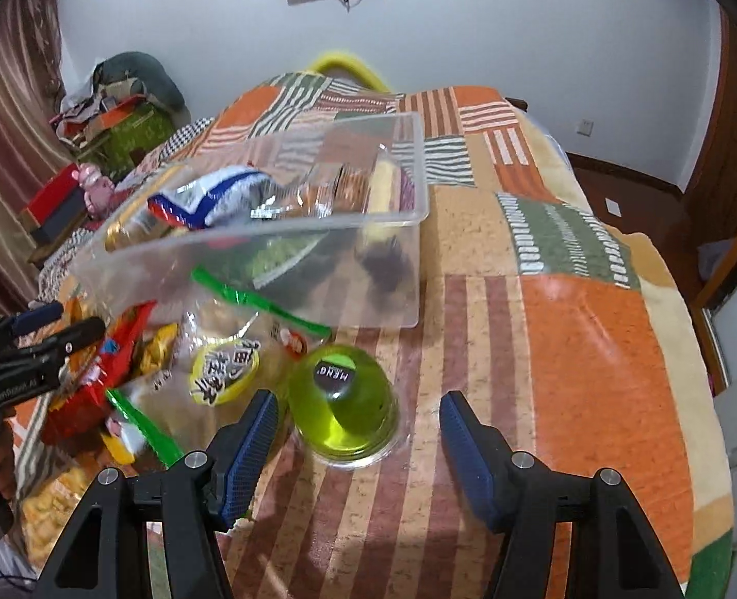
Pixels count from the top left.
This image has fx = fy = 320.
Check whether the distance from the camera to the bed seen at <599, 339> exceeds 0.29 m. nope
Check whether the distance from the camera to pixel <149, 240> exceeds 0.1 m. yep
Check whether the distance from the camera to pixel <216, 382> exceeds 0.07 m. yep
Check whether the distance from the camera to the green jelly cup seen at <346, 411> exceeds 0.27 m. nope
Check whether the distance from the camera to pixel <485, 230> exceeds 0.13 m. yep
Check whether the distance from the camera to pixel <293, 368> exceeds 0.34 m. nope
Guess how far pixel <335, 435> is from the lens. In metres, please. 0.122 m from the camera.
